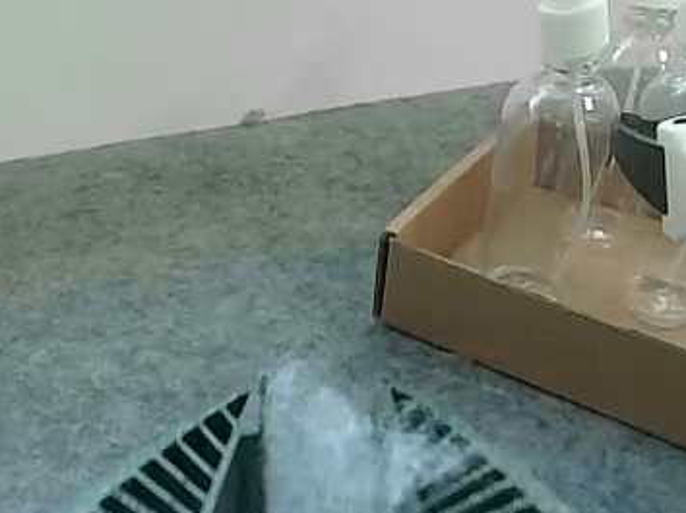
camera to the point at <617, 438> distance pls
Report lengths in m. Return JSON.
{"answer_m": 0.298}
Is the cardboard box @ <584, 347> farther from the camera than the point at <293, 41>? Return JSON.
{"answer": false}
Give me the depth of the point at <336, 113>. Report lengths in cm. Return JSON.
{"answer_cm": 51.0}
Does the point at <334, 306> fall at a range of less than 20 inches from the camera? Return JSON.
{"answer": true}
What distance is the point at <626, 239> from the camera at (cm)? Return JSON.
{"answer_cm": 40.9}
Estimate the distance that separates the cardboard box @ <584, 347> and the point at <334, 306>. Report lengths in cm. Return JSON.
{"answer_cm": 10.1}
